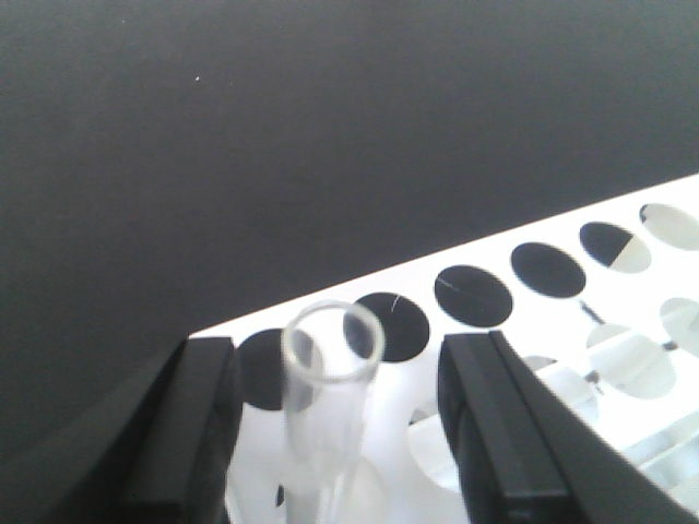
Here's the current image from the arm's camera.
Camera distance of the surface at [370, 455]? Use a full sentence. The image puts the surface at [370, 455] at a depth of 13 cm.
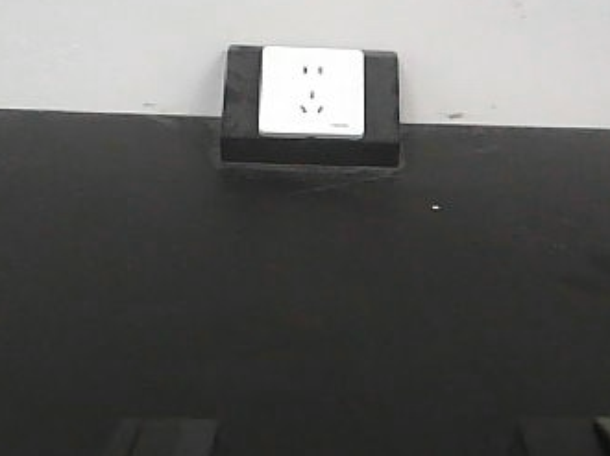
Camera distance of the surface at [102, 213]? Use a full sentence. The image puts the surface at [102, 213] at a depth of 68 cm.
